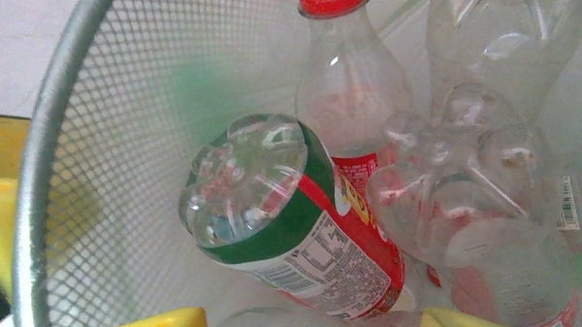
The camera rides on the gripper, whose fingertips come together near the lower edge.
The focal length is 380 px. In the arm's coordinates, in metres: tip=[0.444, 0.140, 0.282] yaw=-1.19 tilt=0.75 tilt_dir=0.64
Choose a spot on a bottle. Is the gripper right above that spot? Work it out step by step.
Bottle: pixel (354, 85)
Spot straight below the gripper: (353, 309)
Error right in the image ≈ 0.005 m
Error up in the image ≈ 0.099 m
Image right, in the arm's axes = (cos(yaw), sin(yaw)) = (cos(-1.19), sin(-1.19)) = (0.372, -0.928)
Image up, in the arm's axes = (-sin(yaw), cos(yaw)) = (0.928, 0.372)
Move = error right × image right + error up × image up = 0.005 × (0.372, -0.928) + 0.099 × (0.928, 0.372) = (0.094, 0.032) m
New position = tip + move = (0.444, 0.140) + (0.094, 0.032) = (0.538, 0.172) m
Length of the move = √(0.094² + 0.032²) = 0.099 m
Lined up (within 0.02 m)? 0.099 ≥ 0.02, so no
